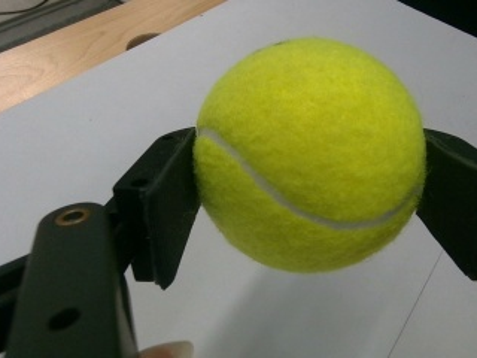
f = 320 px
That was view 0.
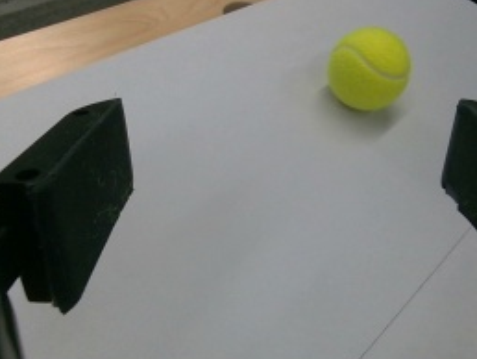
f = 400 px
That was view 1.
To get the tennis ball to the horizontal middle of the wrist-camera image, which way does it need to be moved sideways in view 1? left
